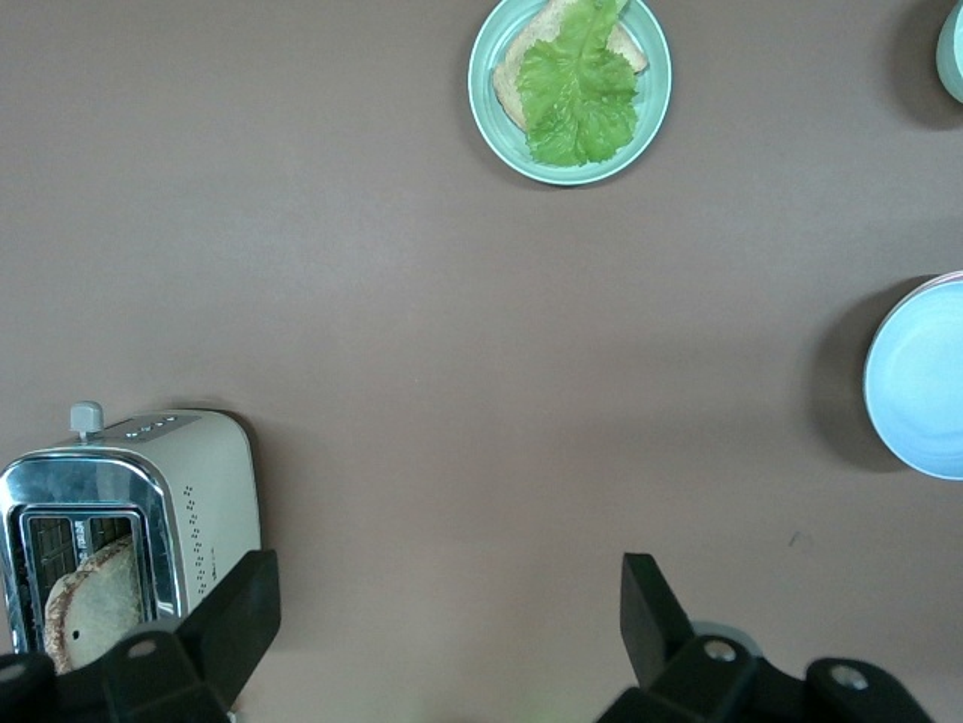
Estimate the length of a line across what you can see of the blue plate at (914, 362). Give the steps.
True size ~ 18.1 cm
Edges: (913, 292), (913, 466)
Apparent size = 466 - 292 = 174 px
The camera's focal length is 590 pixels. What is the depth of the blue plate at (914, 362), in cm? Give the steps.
Distance from the camera = focal length * true size / apparent size = 590 * 18.1 / 174 = 61.4 cm
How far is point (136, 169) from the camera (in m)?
0.610
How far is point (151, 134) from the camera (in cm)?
60.5
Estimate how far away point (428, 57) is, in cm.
59.0
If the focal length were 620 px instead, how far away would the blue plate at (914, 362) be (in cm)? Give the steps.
Distance from the camera = focal length * true size / apparent size = 620 * 18.1 / 174 = 64.5 cm
